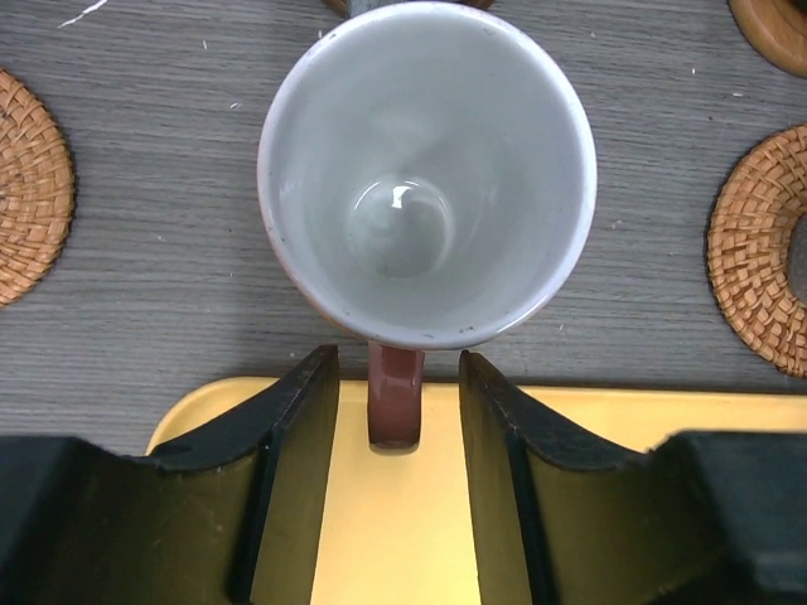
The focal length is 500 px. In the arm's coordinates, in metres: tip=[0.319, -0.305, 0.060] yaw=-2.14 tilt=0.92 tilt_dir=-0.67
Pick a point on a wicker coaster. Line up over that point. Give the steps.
Wicker coaster: at (760, 207)
Going straight down, the gripper lands at: (396, 360)
Offset right in the image ≈ 0.153 m
Offset up in the image ≈ 0.060 m
Image right, in the arm's axes = (cos(yaw), sin(yaw)) = (cos(-2.14), sin(-2.14)) = (-0.539, -0.842)
Image up, in the arm's axes = (-sin(yaw), cos(yaw)) = (0.842, -0.539)
Move = offset right × image right + offset up × image up = 0.153 × (-0.539, -0.842) + 0.060 × (0.842, -0.539) = (-0.032, -0.161) m
New position = tip + move = (0.319, -0.305) + (-0.032, -0.161) = (0.287, -0.466) m
Length of the move = √((-0.032)² + (-0.161)²) = 0.164 m
Already lined up (within 0.02 m)? 0.164 ≥ 0.02, so no
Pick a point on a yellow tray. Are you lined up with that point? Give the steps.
Yellow tray: at (401, 498)
Going straight down, the gripper lands at: (396, 360)
Offset right in the image ≈ 0.008 m
Offset up in the image ≈ -0.057 m
Image right, in the arm's axes = (cos(yaw), sin(yaw)) = (cos(-2.14), sin(-2.14)) = (-0.539, -0.842)
Image up, in the arm's axes = (-sin(yaw), cos(yaw)) = (0.842, -0.539)
Move = offset right × image right + offset up × image up = 0.008 × (-0.539, -0.842) + (-0.057) × (0.842, -0.539) = (-0.052, 0.024) m
New position = tip + move = (0.319, -0.305) + (-0.052, 0.024) = (0.267, -0.281) m
Length of the move = √((-0.052)² + 0.024²) = 0.057 m
Lined up (within 0.02 m)? 0.057 ≥ 0.02, so no
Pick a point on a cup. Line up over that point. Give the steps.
Cup: at (426, 163)
Going straight down, the gripper lands at: (396, 360)
Offset right in the image ≈ 0.005 m
Offset up in the image ≈ 0.055 m
Image right, in the arm's axes = (cos(yaw), sin(yaw)) = (cos(-2.14), sin(-2.14)) = (-0.539, -0.842)
Image up, in the arm's axes = (-sin(yaw), cos(yaw)) = (0.842, -0.539)
Move = offset right × image right + offset up × image up = 0.005 × (-0.539, -0.842) + 0.055 × (0.842, -0.539) = (0.044, -0.034) m
New position = tip + move = (0.319, -0.305) + (0.044, -0.034) = (0.363, -0.339) m
Length of the move = √(0.044² + (-0.034)²) = 0.056 m
Already lined up (within 0.02 m)? 0.056 ≥ 0.02, so no
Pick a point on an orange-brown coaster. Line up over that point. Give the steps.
Orange-brown coaster: at (772, 24)
Going straight down, the gripper lands at: (396, 360)
Offset right in the image ≈ 0.154 m
Offset up in the image ≈ 0.133 m
Image right, in the arm's axes = (cos(yaw), sin(yaw)) = (cos(-2.14), sin(-2.14)) = (-0.539, -0.842)
Image up, in the arm's axes = (-sin(yaw), cos(yaw)) = (0.842, -0.539)
Move = offset right × image right + offset up × image up = 0.154 × (-0.539, -0.842) + 0.133 × (0.842, -0.539) = (0.029, -0.201) m
New position = tip + move = (0.319, -0.305) + (0.029, -0.201) = (0.348, -0.506) m
Length of the move = √(0.029² + (-0.201)²) = 0.203 m
Already lined up (within 0.02 m)? 0.203 ≥ 0.02, so no
